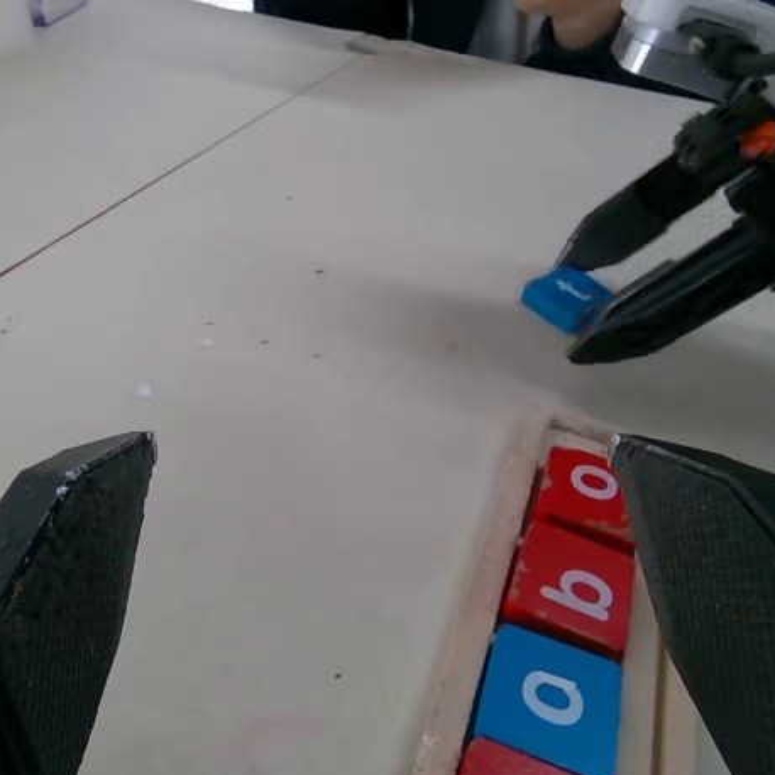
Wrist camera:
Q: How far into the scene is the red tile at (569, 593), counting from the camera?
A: about 0.178 m
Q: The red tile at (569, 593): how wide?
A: about 0.031 m
